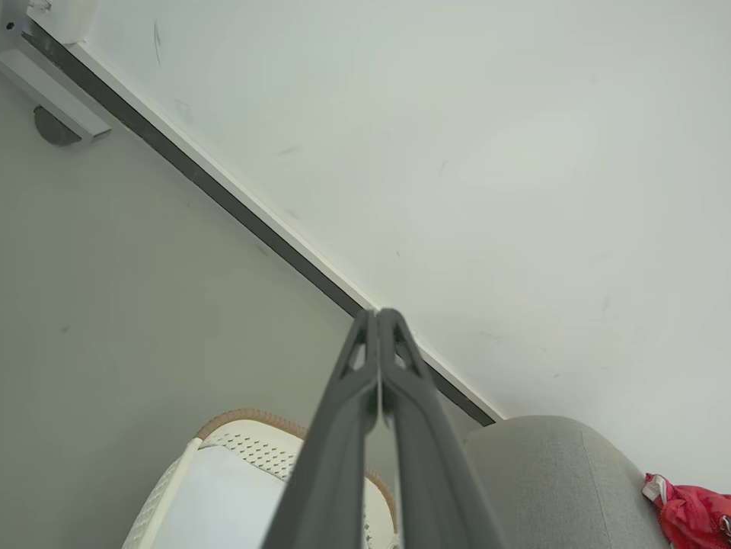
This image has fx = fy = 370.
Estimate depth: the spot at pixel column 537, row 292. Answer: 0.739 m
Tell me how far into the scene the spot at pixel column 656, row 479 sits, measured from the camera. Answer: 0.530 m
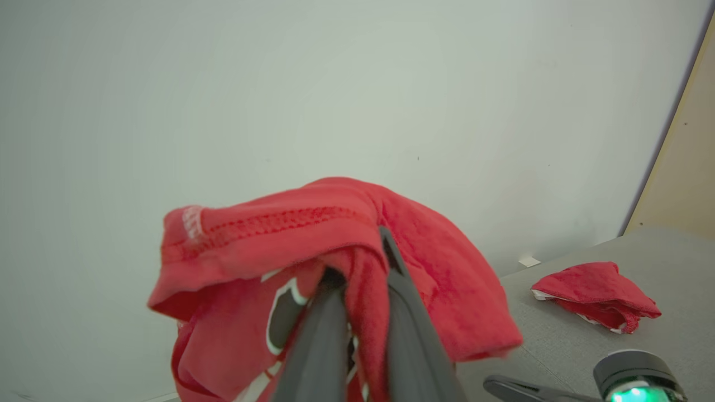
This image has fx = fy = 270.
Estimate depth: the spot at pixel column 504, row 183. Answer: 0.864 m
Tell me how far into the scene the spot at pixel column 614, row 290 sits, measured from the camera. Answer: 0.460 m
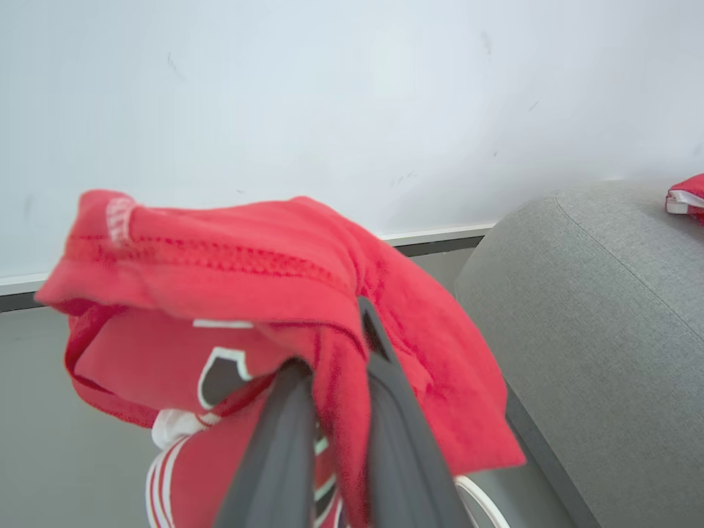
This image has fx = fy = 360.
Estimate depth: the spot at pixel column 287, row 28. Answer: 0.427 m
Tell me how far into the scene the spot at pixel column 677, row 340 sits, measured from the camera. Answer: 0.358 m
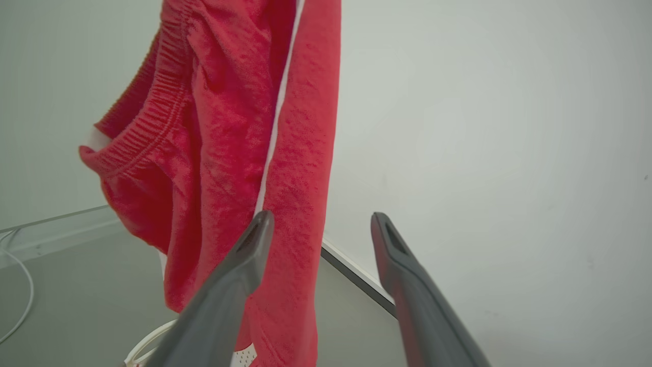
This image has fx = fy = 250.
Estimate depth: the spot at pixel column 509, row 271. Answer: 0.522 m
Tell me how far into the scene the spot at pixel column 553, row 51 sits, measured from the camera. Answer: 0.397 m
